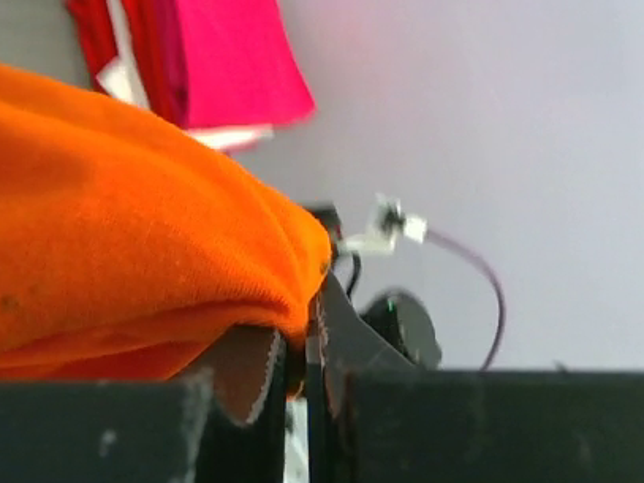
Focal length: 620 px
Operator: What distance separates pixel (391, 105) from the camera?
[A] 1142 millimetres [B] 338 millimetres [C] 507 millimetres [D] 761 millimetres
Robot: D
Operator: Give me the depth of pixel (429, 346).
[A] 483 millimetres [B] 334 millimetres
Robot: A
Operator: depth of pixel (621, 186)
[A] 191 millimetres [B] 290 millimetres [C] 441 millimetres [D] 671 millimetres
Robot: D
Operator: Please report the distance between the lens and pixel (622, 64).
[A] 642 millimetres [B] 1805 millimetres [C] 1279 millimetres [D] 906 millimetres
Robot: A
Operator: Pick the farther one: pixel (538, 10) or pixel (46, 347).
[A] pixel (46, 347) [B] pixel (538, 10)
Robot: B
